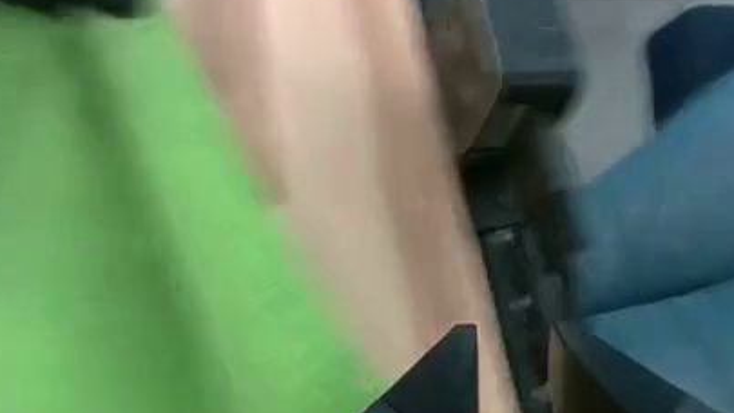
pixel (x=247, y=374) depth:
16 cm
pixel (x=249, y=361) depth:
16 cm
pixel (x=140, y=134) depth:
18 cm
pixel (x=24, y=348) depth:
17 cm
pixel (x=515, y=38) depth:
16 cm
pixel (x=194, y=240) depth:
17 cm
